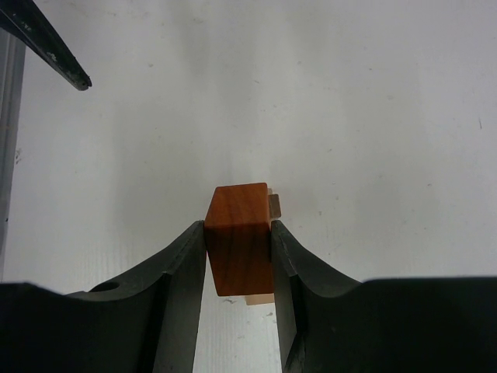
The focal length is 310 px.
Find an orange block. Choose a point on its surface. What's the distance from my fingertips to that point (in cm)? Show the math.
Where the fingertips would meet: at (239, 228), depth ≈ 14.9 cm
Orange block: at (237, 225), depth ≈ 13.5 cm
Forward = object depth − fingertip depth = 13.5 − 14.9 = -1.4 cm
Right of the fingertips ≈ 0.0 cm
Down from the fingertips ≈ -0.3 cm
Straight-line distance = √(forward² + right² + down²) = √((-1.4)² + 0.0² + (-0.3)²) = 1.4 cm
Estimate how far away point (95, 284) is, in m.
0.244
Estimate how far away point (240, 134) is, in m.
0.273
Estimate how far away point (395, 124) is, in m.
0.280
